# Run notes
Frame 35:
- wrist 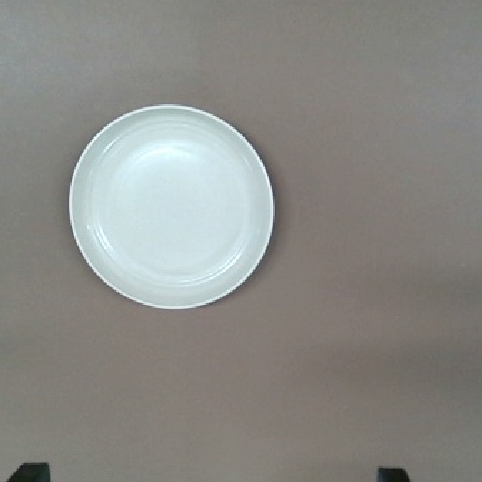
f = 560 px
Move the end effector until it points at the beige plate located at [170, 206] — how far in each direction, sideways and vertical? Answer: left: 7.0 centimetres, then up: 8.5 centimetres
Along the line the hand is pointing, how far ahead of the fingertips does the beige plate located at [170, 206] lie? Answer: 40.7 centimetres
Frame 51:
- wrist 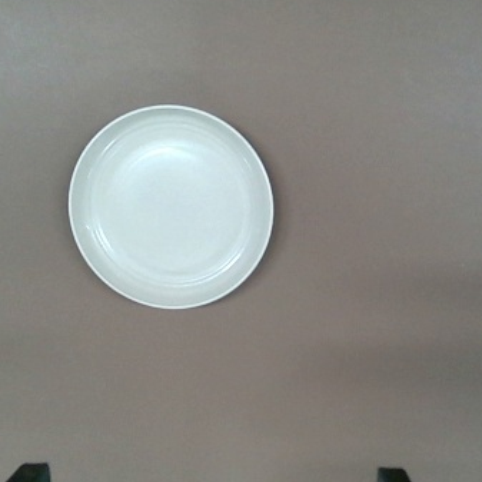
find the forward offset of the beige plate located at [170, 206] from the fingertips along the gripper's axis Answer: 40.7 centimetres
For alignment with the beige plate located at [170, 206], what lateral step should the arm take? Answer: left: 7.0 centimetres
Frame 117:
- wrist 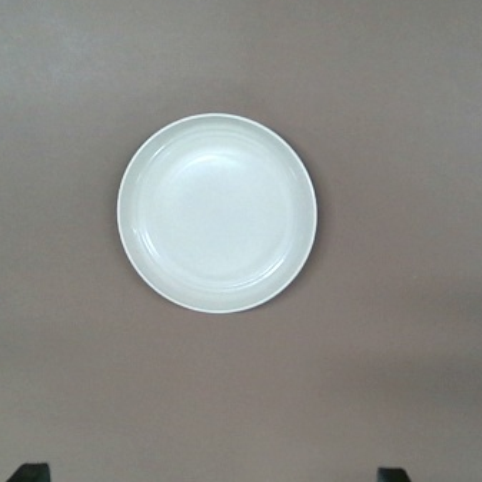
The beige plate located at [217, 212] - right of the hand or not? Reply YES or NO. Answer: NO
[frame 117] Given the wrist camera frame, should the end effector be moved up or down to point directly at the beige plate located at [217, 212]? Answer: up
